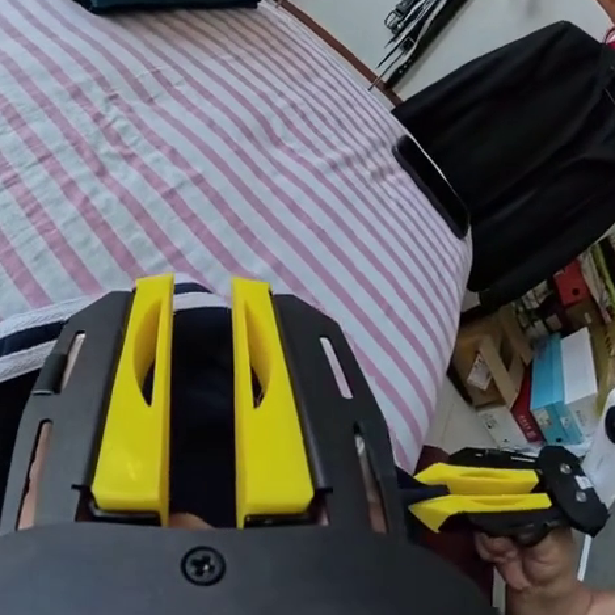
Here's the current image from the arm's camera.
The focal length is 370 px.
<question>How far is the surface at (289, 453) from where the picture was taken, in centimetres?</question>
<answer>Approx. 7.5cm.</answer>
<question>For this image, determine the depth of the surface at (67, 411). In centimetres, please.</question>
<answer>Approx. 6.6cm.</answer>
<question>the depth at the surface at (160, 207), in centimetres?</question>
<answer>Approx. 30.9cm.</answer>
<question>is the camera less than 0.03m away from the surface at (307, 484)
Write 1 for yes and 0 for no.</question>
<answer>0</answer>
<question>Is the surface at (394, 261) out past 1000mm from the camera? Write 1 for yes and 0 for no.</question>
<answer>0</answer>
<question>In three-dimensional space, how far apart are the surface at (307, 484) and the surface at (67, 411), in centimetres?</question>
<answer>Approx. 5.3cm.</answer>
